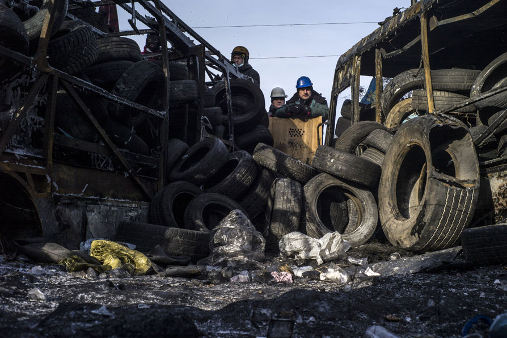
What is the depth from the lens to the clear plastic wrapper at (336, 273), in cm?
338.9
